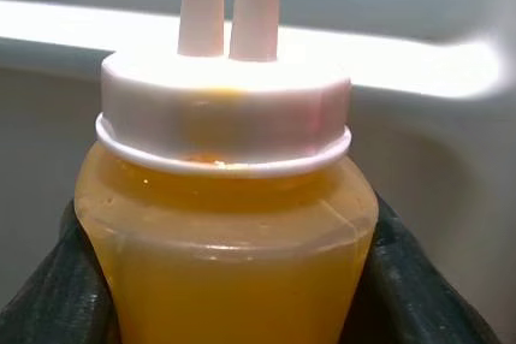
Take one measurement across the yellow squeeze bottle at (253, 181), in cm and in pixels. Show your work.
Actual span: about 4.3 cm
Edge pixels: (78, 181), (365, 181)
Apparent span = 365 - 78 = 287 px
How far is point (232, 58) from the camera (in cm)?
6.7
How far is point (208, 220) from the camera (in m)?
0.060
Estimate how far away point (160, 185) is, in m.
0.062
